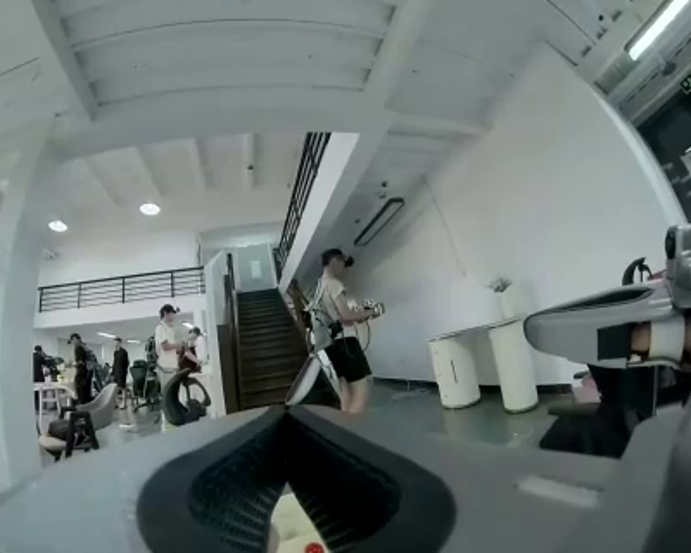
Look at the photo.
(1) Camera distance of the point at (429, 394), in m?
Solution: 3.15
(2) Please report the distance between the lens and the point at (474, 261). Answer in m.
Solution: 2.68
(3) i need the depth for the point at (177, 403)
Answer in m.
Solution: 0.63
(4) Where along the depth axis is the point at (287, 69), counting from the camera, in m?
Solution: 1.44
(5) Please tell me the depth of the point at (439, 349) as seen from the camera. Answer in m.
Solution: 2.61
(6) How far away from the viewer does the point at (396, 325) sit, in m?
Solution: 3.94
